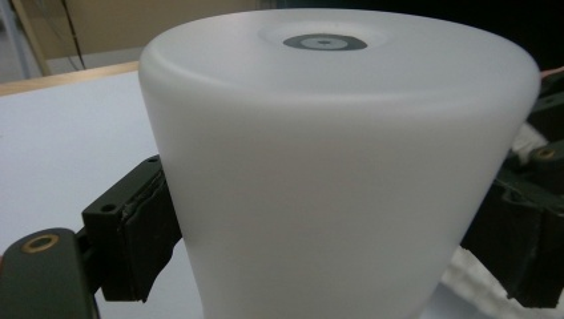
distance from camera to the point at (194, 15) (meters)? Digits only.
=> 1.474
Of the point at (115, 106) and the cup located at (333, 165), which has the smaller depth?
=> cup located at (333, 165)
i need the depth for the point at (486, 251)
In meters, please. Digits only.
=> 0.077
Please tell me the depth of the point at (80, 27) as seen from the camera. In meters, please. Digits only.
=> 1.263
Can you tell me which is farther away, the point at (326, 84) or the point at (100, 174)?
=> point at (100, 174)
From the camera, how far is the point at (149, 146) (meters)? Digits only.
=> 0.244
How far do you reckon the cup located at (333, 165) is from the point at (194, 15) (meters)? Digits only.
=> 1.675
